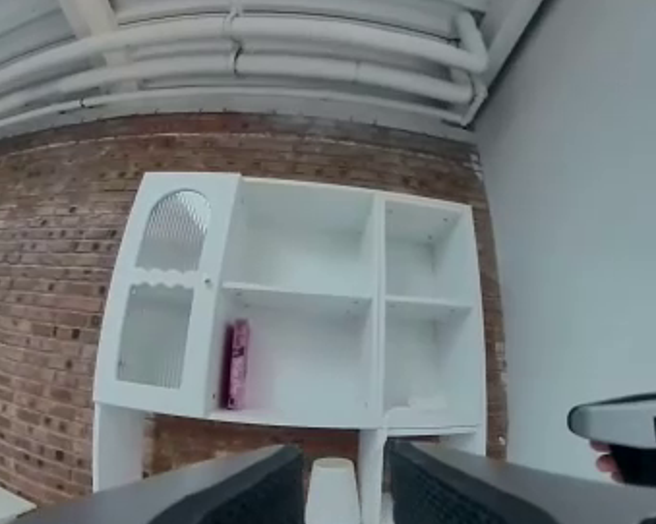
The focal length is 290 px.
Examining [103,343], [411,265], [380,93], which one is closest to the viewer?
[103,343]

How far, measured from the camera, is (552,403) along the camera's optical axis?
2.396 ft

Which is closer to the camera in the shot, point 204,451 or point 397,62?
point 204,451

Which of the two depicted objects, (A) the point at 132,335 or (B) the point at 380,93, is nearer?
(A) the point at 132,335

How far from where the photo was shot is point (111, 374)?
0.590 metres

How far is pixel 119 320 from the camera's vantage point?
2.106 ft

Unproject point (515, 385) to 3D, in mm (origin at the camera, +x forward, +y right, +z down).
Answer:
(915, 718, 455)

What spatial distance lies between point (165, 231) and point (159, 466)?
2.487 ft

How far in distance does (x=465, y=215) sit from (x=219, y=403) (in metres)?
0.902

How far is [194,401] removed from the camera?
0.584 metres

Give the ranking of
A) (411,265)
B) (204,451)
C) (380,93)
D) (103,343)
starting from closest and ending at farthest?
(103,343) → (204,451) → (411,265) → (380,93)

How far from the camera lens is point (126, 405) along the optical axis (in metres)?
0.566

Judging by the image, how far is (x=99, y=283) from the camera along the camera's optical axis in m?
0.991

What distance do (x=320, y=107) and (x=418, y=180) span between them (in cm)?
59.1

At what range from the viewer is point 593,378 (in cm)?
61.1

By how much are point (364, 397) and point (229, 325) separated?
0.414 m

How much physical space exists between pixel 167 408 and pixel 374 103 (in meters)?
1.373

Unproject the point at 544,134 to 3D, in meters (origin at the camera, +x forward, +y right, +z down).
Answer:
(0.956, 0.828, -0.535)

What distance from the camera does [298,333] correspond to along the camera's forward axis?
0.918 m

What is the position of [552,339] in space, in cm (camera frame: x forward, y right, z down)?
(79.9, 75.7, 23.8)

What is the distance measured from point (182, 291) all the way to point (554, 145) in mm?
1317

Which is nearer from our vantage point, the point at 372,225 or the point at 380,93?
the point at 372,225

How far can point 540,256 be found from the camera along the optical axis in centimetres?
92.5
